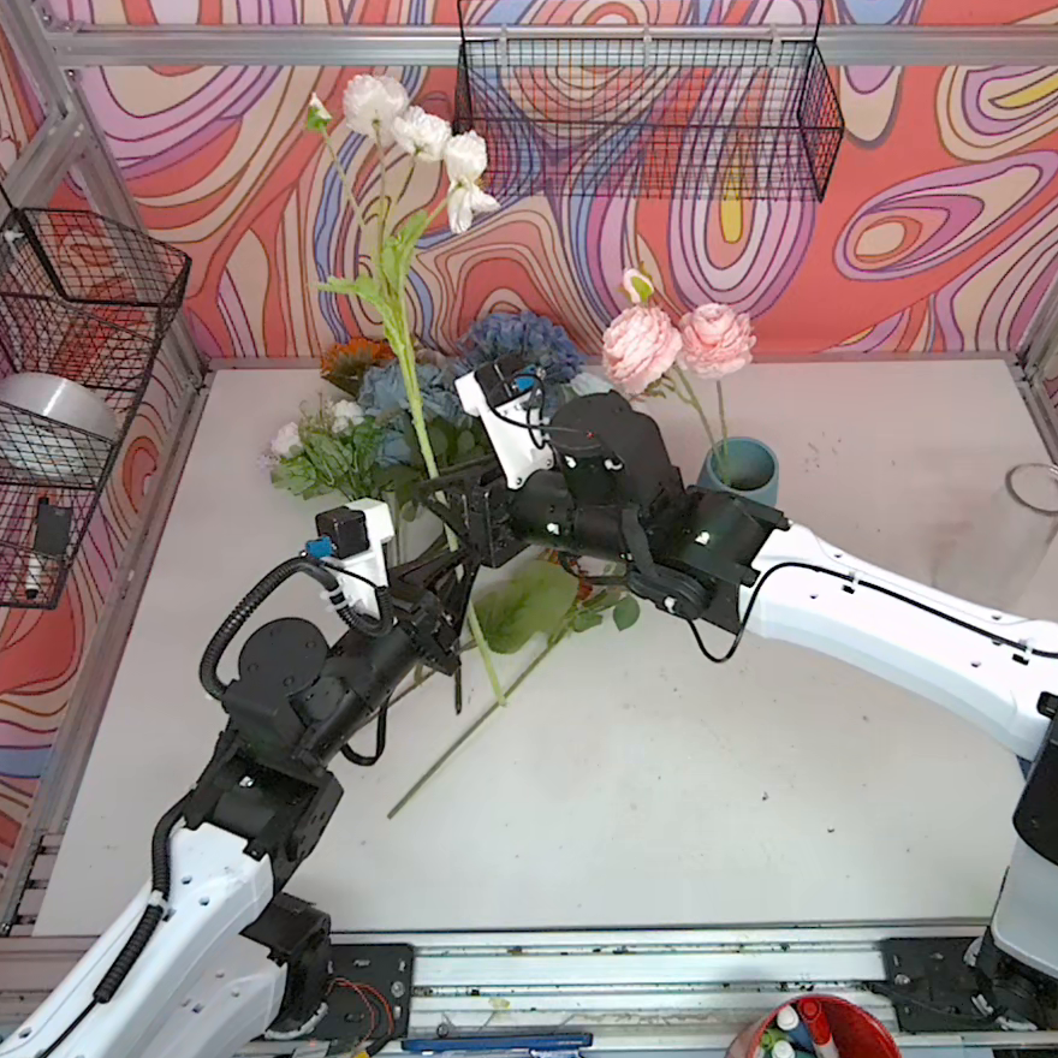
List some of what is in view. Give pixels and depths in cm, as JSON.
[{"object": "pink rose stem", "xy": [647, 350], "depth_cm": 74.3}, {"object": "silver tape roll", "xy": [51, 426], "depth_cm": 71.2}]
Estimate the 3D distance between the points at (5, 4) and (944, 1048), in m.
1.271
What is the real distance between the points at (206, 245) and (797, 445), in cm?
80.3
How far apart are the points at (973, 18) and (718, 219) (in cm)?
35.1
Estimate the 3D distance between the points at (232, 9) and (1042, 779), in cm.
98.1
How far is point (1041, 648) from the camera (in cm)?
47.5
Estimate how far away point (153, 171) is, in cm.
104.1
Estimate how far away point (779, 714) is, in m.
0.912
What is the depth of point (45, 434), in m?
0.717
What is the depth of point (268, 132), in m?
1.023
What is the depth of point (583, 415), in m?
0.575
